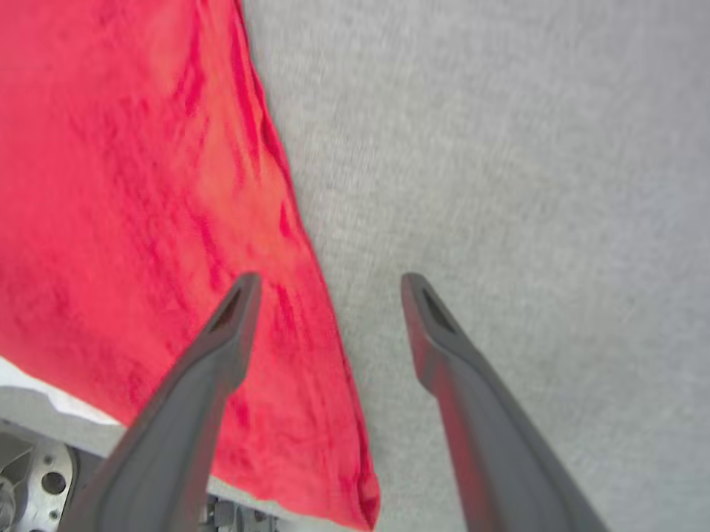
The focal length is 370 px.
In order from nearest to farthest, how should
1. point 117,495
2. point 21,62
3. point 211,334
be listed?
point 117,495
point 211,334
point 21,62

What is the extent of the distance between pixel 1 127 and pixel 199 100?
8.7 cm

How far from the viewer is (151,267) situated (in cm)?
14.7

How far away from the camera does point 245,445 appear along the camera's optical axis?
0.515ft

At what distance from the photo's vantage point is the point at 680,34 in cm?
16.7

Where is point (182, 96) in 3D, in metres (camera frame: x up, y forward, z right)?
(0.071, 0.143, -0.072)

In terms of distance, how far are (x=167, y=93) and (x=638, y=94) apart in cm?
20.6

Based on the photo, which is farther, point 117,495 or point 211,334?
point 211,334

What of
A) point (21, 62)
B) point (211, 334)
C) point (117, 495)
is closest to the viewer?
point (117, 495)

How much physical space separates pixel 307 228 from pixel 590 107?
0.135 metres

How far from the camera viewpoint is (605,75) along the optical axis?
0.163 metres

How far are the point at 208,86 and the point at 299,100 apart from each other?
3.8 cm

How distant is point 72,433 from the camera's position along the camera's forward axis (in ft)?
0.531

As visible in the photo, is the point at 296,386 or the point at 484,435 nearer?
the point at 484,435

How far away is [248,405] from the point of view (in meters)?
0.154

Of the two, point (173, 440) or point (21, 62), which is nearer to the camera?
point (173, 440)

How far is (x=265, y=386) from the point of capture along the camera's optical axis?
15.4cm

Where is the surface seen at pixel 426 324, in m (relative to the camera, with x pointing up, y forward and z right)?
(-0.014, 0.089, 0.017)

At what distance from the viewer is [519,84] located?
0.159 m

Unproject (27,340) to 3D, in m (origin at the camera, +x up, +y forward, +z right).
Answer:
(-0.034, 0.148, -0.149)

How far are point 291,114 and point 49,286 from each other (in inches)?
5.15

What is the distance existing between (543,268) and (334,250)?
0.302 feet

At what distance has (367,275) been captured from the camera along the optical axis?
6.29 inches
